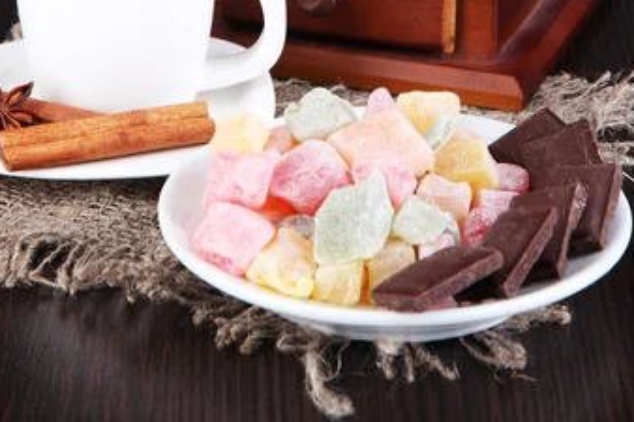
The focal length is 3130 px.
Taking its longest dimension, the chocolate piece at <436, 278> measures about 3.5 cm.
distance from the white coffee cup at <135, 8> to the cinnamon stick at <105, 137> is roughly 4.0 cm
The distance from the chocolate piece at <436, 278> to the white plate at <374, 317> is 2.0 cm.
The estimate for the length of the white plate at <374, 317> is 11.8 cm.
